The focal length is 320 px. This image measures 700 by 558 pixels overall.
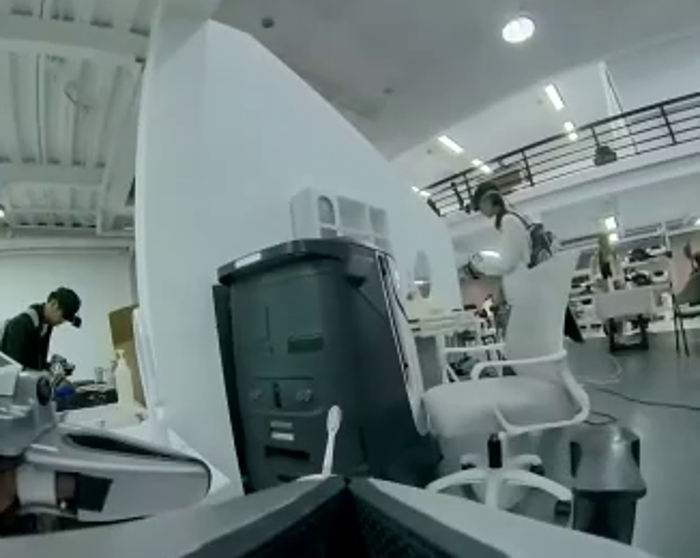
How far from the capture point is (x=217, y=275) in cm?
114.8

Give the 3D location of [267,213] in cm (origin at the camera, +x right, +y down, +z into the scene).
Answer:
(-63.0, -51.0, 247.0)

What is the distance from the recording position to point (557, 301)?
91.5 centimetres

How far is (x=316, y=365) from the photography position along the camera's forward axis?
3.101 ft

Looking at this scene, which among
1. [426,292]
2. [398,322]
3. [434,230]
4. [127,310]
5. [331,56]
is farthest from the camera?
[331,56]

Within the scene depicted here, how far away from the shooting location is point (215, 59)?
93.67 inches

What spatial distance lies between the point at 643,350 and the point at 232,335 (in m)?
4.140

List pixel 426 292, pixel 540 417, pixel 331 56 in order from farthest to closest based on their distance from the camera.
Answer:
pixel 331 56
pixel 426 292
pixel 540 417

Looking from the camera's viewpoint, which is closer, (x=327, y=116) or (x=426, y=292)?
(x=327, y=116)

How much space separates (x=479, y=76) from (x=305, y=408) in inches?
249.56

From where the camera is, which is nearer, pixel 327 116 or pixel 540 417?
pixel 540 417

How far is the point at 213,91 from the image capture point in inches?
89.89

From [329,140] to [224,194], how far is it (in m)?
1.469

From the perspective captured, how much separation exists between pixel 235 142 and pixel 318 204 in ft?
2.626

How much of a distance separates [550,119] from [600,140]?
1.110 meters

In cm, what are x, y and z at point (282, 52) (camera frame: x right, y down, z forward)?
(-108.4, -374.0, 486.9)

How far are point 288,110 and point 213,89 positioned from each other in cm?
78.3

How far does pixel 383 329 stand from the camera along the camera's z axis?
3.577 ft

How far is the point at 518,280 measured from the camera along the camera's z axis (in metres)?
1.260

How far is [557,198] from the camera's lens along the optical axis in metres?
4.805

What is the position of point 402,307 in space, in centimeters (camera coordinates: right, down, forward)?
(20.7, 11.2, 126.9)

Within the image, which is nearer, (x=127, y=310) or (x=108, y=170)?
(x=127, y=310)

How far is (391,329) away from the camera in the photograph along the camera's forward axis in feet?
3.750
